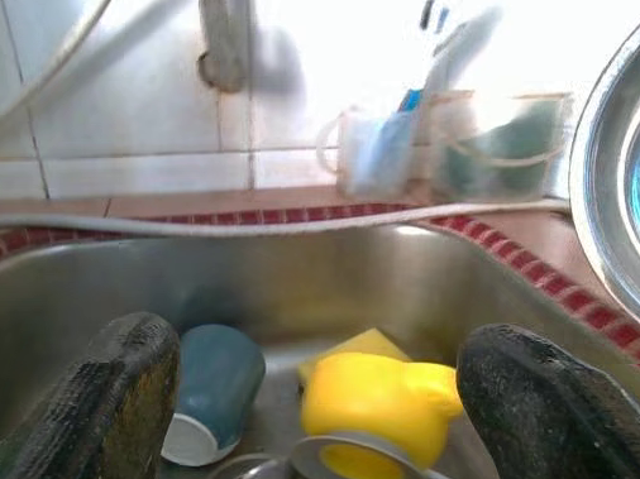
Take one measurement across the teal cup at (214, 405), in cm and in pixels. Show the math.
Actual span: about 10.9 cm
Endpoints: (204, 465), (228, 326)
Apparent span = sqrt((228 - 204)^2 + (465 - 326)^2) = 141 px
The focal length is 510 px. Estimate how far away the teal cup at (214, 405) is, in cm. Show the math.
Distance from the camera = focal length * actual span / apparent span = 510 * 10.9 / 141 = 39.4 cm
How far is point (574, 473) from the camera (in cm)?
6.8
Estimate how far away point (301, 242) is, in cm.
42.9
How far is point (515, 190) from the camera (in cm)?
42.2
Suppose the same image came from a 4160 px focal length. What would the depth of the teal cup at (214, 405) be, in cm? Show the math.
Distance from the camera = focal length * actual span / apparent span = 4160 * 10.9 / 141 = 321.6 cm
